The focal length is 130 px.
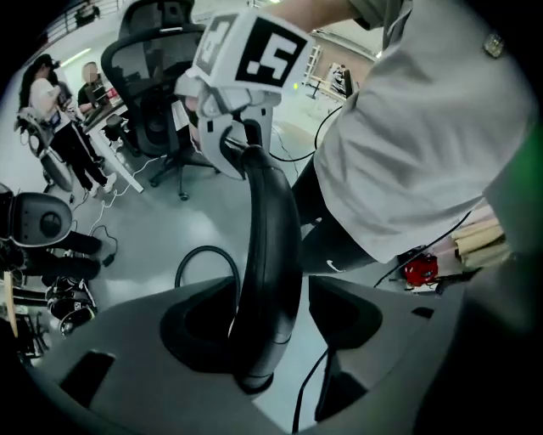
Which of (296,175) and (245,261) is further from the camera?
(296,175)

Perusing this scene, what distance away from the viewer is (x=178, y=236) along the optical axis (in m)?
0.849

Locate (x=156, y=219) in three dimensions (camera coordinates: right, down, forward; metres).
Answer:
(-0.948, 0.036, 0.852)

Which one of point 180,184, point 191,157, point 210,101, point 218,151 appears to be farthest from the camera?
point 191,157

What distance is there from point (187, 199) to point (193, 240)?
0.371 metres

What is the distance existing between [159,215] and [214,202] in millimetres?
484

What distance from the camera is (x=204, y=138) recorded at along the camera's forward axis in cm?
11.7

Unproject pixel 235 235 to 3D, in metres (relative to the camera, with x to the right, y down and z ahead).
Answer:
(-0.273, 0.156, 0.948)

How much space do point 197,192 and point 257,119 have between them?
1.085 metres

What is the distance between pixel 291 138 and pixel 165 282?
2101 millimetres

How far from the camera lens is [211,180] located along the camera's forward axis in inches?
43.20

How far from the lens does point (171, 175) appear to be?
1.033 metres

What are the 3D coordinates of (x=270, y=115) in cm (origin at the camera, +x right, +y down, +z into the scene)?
(-0.2, -13.1, 14.4)

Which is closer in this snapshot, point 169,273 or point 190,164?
point 169,273

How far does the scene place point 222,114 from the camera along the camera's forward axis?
0.108m

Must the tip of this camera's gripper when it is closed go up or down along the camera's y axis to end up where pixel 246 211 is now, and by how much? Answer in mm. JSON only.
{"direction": "up", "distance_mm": 88}

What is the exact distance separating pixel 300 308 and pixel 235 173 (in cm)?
101.7

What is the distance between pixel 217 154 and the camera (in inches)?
5.53

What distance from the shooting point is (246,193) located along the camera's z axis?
3.664ft

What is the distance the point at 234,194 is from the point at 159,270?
85.1cm

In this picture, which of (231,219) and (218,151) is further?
(231,219)

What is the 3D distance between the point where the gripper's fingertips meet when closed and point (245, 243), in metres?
0.872

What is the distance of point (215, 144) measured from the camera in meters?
0.130

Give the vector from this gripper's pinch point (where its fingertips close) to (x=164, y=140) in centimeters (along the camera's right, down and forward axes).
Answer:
(-61.5, -47.7, 43.0)

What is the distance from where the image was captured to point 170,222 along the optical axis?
0.874m

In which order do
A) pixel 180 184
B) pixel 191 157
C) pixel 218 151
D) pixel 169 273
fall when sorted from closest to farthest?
pixel 218 151
pixel 169 273
pixel 180 184
pixel 191 157

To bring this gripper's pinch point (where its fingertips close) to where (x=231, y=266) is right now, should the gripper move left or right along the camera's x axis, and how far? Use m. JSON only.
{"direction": "left", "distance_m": 0.292}
